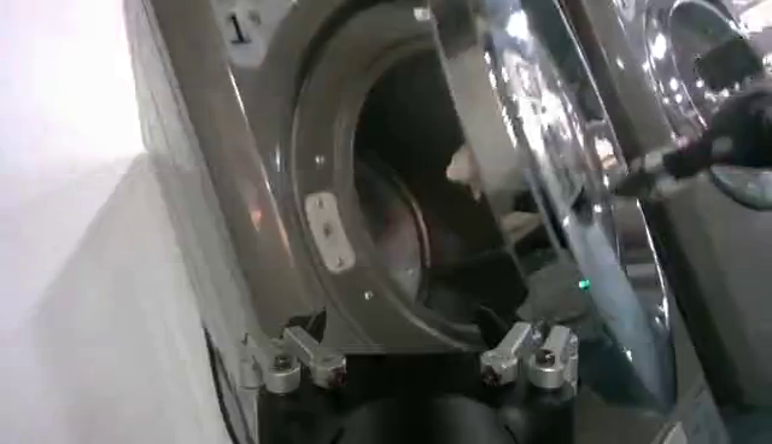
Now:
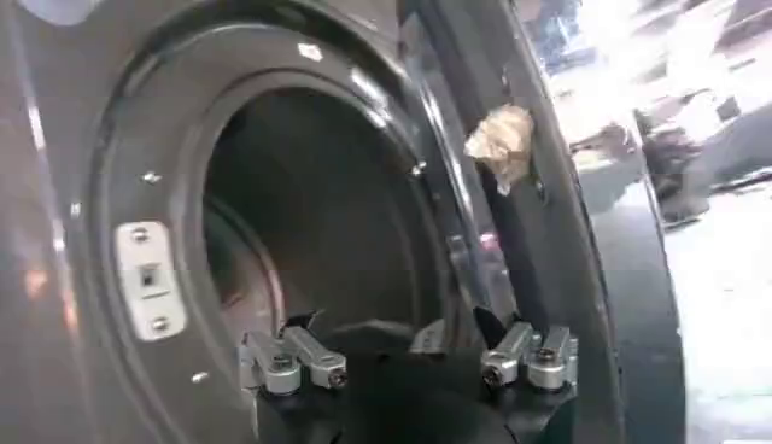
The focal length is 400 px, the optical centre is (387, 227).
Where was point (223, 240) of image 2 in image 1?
[373, 186]
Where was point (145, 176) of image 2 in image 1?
[316, 159]
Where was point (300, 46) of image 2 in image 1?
[415, 11]
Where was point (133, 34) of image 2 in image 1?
[293, 57]
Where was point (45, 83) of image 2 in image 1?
[252, 113]
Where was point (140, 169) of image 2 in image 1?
[312, 155]
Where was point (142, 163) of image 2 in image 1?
[313, 150]
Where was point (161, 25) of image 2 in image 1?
[309, 42]
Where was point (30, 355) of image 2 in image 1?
[276, 286]
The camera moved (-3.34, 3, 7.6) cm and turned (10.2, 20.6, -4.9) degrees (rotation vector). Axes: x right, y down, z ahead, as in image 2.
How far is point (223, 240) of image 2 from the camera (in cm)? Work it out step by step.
Match in image 1: (373, 186)
Lens distortion: small
Corrected for the turn = (373, 186) rotated by (-10.2, -20.6, 4.9) degrees = (221, 250)
Disparity in y = 250 - 240 = 10 px
Pixels from centre = 250 - 227 = 23 px
Depth = (focal length · move down - pixels from centre · move ahead) / disparity = (400 · 3 - 23 · 7.6) / 10 = (1200 - 174.8) / 10 = 1025.2 / 10 = 102.5 cm
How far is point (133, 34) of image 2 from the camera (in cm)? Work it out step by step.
Match in image 1: (293, 57)
Lens distortion: small
Corrected for the turn = (293, 57) rotated by (-10.2, -20.6, 4.9) degrees = (146, 103)
Disparity in y = 103 - 34 = 69 px
Pixels from centre = 103 - 227 = -124 px
Depth = (focal length · move down - pixels from centre · move ahead) / disparity = (400 · 3 - (-124) · 7.6) / 69 = (1200 - (-942.4)) / 69 = 2142.4 / 69 = 31.0 cm
